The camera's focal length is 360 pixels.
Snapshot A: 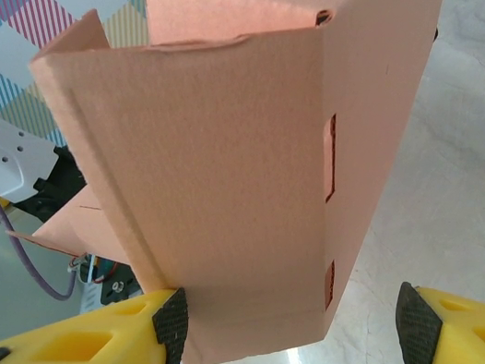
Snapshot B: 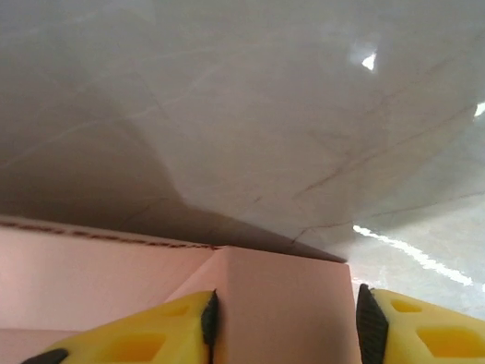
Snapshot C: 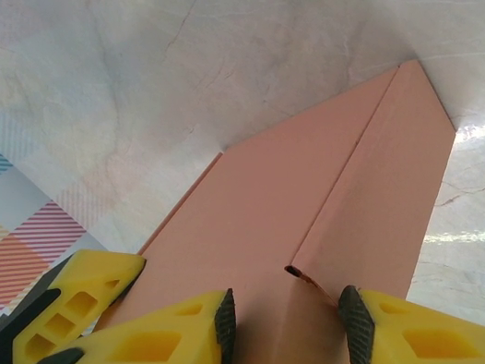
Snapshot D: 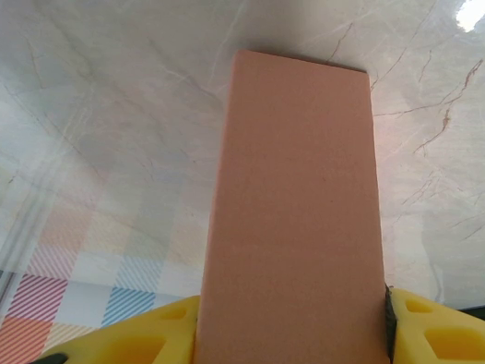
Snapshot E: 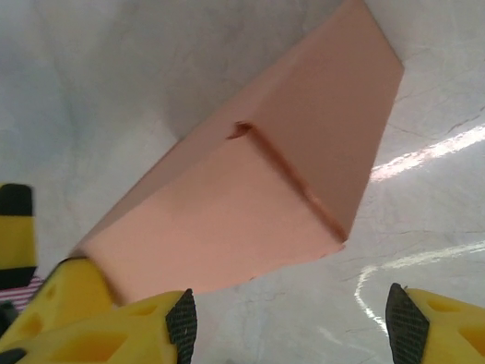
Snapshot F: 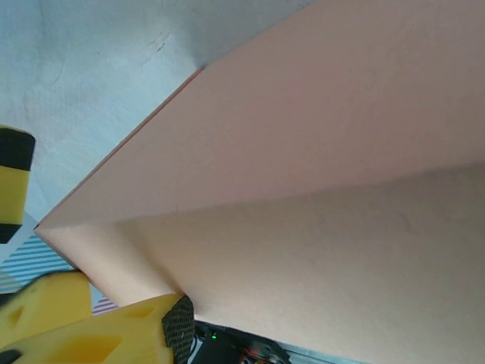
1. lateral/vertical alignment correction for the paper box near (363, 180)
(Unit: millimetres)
8 mm right, 52 mm up
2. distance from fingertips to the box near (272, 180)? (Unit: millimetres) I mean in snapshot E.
34 mm
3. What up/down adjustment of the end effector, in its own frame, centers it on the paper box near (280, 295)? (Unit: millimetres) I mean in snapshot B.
6 mm up
